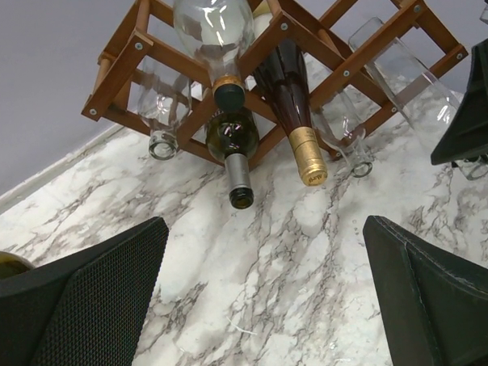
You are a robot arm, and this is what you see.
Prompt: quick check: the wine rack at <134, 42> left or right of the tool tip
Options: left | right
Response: left

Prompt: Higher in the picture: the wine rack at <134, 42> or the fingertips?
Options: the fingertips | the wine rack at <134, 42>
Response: the wine rack at <134, 42>

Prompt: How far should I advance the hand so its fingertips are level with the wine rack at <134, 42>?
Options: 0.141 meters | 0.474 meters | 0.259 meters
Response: 0.259 meters

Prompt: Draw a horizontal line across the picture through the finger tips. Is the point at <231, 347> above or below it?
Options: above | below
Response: below

